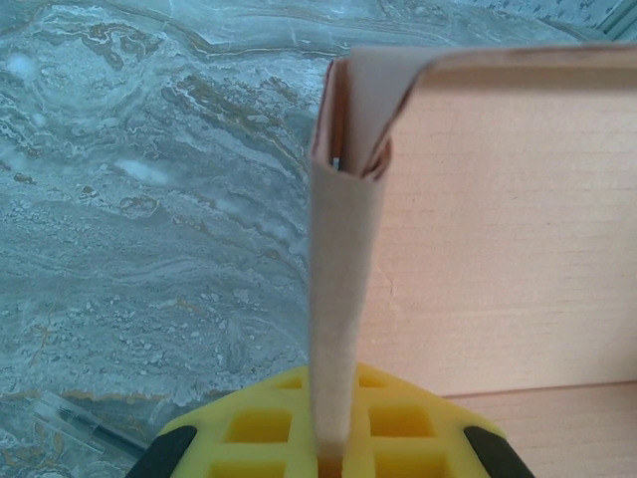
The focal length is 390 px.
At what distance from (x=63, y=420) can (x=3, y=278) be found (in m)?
0.080

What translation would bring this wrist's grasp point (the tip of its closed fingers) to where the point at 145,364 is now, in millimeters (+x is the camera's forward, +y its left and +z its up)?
(110, 94, -30)

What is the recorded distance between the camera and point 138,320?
8.32 inches

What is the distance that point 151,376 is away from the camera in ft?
0.659

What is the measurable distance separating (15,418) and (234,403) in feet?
0.562

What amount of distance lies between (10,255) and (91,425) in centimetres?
10.0

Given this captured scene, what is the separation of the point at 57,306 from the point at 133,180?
87mm

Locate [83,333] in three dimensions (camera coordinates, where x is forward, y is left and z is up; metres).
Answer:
(0.200, 0.124, -0.048)

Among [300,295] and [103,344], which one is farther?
[300,295]

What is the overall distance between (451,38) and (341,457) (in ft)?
1.633

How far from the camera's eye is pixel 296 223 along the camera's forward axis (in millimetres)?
271

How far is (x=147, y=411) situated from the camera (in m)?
0.194

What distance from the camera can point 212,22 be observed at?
33.5 centimetres

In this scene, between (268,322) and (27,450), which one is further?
(268,322)

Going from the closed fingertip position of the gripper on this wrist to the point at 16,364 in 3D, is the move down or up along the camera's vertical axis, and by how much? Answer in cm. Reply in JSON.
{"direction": "down", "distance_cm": 2.5}

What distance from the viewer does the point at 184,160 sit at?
0.869 feet

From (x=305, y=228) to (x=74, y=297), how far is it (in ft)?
0.466

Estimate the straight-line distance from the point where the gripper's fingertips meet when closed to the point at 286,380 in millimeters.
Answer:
16

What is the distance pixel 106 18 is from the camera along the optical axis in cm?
30.0

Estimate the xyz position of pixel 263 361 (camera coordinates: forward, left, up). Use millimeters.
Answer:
(222, 34, -70)

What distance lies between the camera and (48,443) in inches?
6.93

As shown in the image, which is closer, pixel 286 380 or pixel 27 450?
pixel 286 380

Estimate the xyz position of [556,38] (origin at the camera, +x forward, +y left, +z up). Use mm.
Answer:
(544, -329, 283)

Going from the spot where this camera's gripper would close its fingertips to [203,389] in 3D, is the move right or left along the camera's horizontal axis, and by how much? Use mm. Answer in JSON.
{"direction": "left", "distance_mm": 65}

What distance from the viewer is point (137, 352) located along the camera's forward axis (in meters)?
0.204

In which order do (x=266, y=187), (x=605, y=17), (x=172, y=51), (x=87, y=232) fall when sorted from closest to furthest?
(x=87, y=232) → (x=266, y=187) → (x=172, y=51) → (x=605, y=17)

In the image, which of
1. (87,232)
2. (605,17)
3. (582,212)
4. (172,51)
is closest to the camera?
(582,212)
